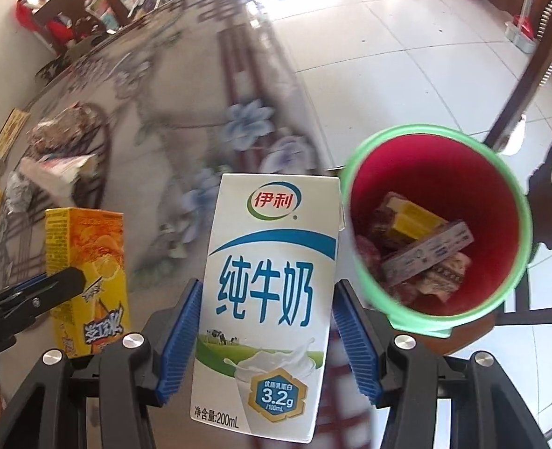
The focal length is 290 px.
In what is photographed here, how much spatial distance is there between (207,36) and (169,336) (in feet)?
1.456

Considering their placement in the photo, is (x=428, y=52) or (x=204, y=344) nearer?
(x=204, y=344)

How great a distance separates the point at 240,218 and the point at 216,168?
0.582 ft

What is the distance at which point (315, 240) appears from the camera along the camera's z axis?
106mm

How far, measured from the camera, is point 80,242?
0.504 feet

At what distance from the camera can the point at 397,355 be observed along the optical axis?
0.069 meters

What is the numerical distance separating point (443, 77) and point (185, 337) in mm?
1490

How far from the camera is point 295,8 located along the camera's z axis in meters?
1.533

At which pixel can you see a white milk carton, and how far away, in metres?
(267, 298), 0.102 metres

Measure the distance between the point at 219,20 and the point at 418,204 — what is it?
0.454 m

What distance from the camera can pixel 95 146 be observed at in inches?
13.89

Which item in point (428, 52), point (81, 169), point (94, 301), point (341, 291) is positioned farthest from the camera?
point (428, 52)

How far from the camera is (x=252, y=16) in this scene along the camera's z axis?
0.365m

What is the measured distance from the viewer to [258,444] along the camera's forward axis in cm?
18.0

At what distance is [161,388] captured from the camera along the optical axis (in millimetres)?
62

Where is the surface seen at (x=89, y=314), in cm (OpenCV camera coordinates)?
(-12.2, 6.0, 15.3)

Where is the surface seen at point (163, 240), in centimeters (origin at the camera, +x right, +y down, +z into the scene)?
(-11.0, 1.6, 26.5)

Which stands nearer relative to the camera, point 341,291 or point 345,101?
point 341,291
